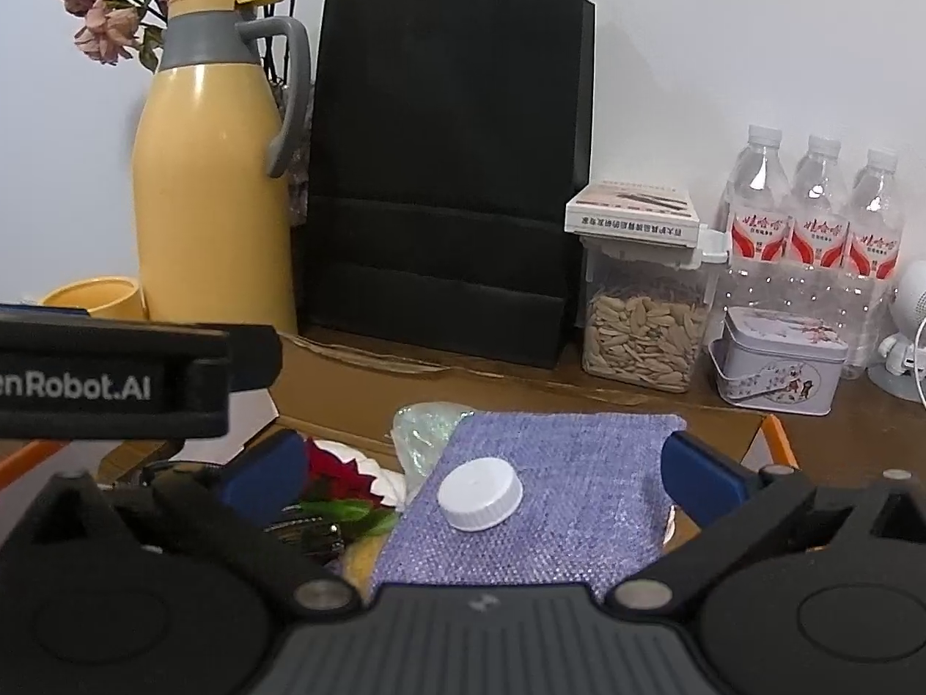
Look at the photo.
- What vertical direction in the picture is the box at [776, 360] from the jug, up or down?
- Down.
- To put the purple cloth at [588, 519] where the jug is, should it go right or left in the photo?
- Left.
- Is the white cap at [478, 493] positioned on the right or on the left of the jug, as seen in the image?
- Right.
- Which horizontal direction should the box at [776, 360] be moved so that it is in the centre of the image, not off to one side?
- Left.
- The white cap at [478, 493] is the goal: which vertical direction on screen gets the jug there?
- Down.
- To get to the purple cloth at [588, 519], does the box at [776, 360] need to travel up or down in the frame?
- Down.
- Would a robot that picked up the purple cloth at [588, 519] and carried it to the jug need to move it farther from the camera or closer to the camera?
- Farther.
